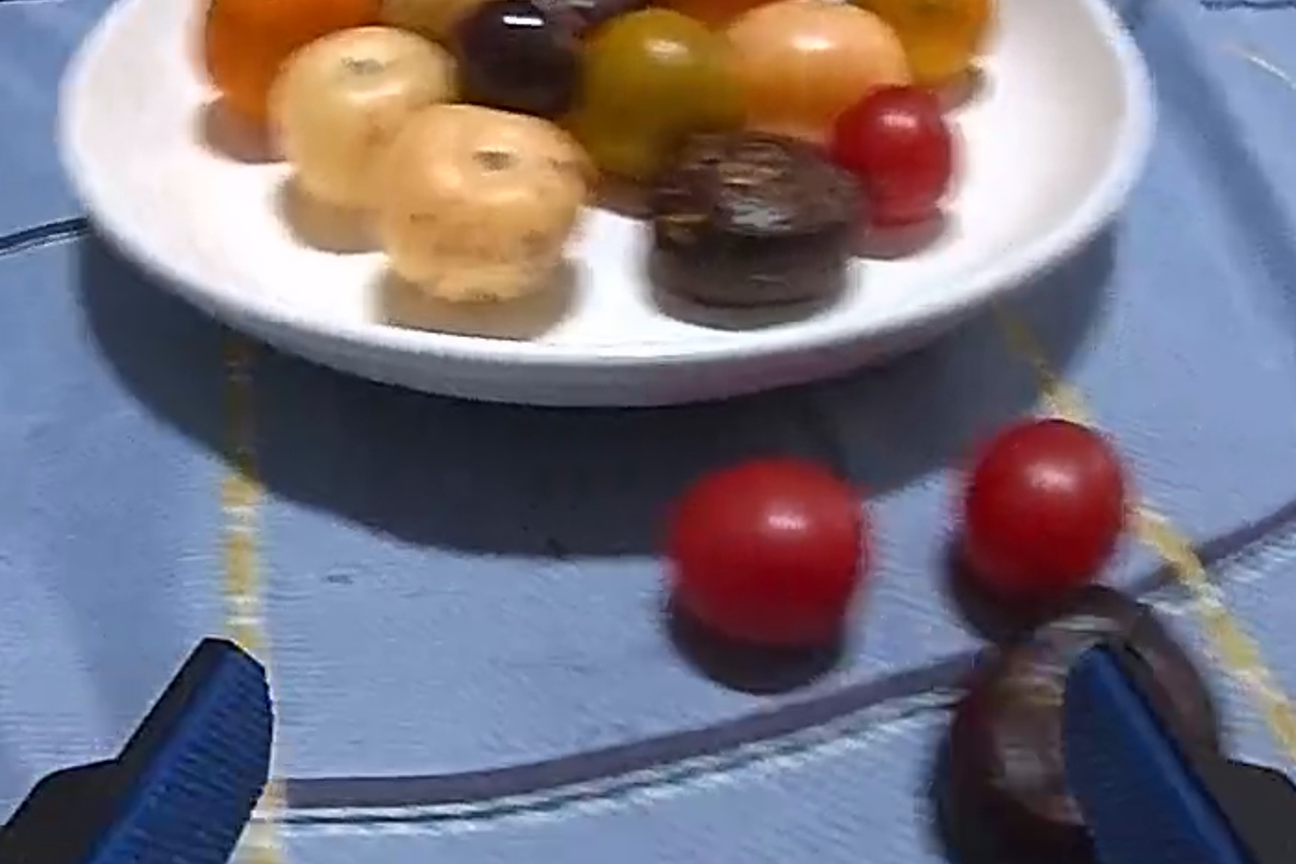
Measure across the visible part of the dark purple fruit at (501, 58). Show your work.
Real size ≈ 2.4 cm
Edges: (458, 58), (578, 58)
Apparent size = 578 - 458 = 120 px
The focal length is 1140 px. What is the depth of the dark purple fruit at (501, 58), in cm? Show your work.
Depth = focal length · real size / apparent size = 1140 · 2.4 / 120 = 22.8 cm
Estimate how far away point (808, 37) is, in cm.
25.1
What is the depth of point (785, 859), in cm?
14.9
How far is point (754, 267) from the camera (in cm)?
21.0
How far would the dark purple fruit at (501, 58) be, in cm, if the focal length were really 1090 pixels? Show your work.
Depth = focal length · real size / apparent size = 1090 · 2.4 / 120 = 21.8 cm
